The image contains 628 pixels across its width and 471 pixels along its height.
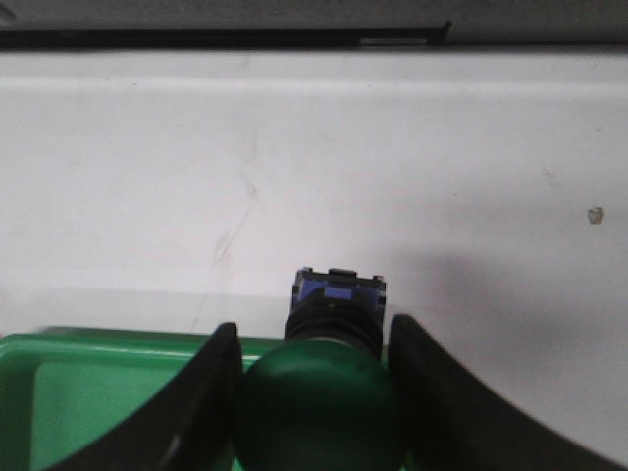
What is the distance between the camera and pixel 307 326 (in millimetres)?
138

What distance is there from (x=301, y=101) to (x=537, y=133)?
5.44 inches

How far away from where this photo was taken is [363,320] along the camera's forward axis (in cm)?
14.7

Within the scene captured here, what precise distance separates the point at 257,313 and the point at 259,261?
1.22 inches

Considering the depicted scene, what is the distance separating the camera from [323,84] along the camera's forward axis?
0.961ft

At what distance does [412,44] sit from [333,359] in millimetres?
237

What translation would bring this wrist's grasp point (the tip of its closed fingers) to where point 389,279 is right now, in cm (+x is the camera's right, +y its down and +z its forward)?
(4.3, 0.0, 16.8)

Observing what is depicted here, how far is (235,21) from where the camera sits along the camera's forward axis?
0.266 metres

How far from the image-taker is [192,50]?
303 mm

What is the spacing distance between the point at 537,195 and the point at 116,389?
27.4 cm

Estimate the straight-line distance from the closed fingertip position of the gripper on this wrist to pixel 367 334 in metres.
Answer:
0.029

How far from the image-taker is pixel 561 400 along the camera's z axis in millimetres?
272

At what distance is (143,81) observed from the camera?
0.305m

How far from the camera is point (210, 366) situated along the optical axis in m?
0.090

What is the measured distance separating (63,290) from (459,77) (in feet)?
0.896

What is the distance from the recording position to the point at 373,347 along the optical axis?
139mm

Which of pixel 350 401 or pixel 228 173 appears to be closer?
pixel 350 401

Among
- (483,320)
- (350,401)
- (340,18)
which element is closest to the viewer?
(350,401)

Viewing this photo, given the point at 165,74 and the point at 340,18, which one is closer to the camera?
the point at 340,18

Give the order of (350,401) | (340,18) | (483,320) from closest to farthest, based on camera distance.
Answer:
(350,401)
(340,18)
(483,320)

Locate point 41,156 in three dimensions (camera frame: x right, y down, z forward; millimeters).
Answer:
(-171, -43, 310)

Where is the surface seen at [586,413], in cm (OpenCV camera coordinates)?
(15.3, 10.5, 27.1)

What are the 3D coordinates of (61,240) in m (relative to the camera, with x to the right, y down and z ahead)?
(-0.156, 0.010, 0.305)

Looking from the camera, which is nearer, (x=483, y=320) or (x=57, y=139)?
(x=483, y=320)

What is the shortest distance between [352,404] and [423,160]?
0.208m

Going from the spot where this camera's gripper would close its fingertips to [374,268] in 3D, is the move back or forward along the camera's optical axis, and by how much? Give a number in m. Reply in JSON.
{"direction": "forward", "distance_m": 0.169}

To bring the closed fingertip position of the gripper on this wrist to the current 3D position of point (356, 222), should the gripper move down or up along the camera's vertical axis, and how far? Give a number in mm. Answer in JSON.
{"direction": "up", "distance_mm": 33}
